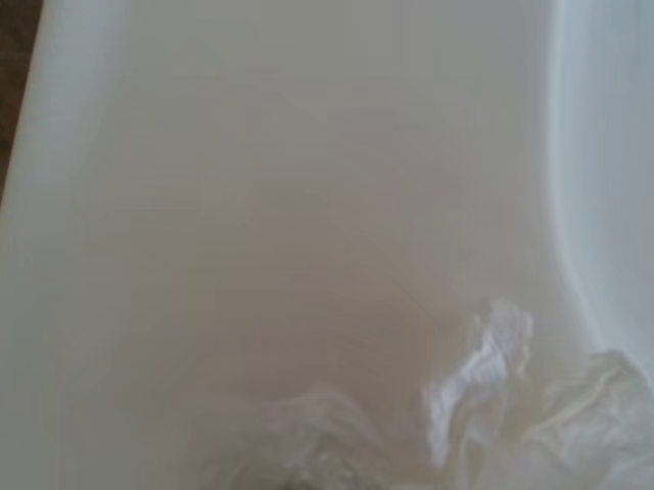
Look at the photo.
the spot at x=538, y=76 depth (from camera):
260 mm.
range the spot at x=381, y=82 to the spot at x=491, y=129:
50 mm.
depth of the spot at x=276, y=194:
247 mm.
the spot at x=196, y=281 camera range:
240 mm.
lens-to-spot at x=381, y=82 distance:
254 mm.
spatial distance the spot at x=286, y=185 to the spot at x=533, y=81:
113 mm.
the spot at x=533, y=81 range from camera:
260 mm.
